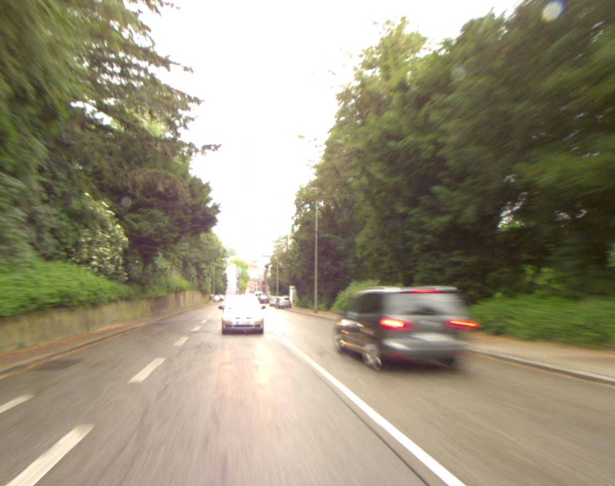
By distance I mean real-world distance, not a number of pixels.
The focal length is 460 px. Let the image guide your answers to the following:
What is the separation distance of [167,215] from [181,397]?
20.5m

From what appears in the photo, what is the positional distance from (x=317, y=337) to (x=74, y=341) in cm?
874

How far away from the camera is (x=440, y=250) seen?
19181mm

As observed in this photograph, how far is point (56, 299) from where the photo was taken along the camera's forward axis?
45.7 feet

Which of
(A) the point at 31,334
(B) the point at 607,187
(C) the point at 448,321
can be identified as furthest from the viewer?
(A) the point at 31,334

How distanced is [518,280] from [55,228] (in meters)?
17.7

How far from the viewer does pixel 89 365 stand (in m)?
10.3

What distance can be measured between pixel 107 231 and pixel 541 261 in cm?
1831

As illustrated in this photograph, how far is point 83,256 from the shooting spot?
1995 cm

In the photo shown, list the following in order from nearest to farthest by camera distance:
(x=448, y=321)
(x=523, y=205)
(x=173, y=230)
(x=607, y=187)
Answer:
(x=448, y=321) → (x=607, y=187) → (x=523, y=205) → (x=173, y=230)

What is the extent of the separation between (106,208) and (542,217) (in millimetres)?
20730

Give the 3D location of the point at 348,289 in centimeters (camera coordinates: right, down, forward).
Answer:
(276, 353, 3513)

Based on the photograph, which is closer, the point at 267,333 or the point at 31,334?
the point at 31,334

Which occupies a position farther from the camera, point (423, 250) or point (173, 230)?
point (173, 230)

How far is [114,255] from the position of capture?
70.5 feet

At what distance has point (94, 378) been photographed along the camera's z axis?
8712 mm

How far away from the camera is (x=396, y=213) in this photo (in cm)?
2118

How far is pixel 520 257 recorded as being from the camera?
60.0 ft

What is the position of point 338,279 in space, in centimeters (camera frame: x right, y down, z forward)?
(231, 314, 3936)

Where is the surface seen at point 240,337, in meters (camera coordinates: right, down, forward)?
(-2.55, 3.47, 16.47)

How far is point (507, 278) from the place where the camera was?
53.8ft

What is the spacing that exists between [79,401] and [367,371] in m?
5.68

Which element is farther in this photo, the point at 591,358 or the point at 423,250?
the point at 423,250
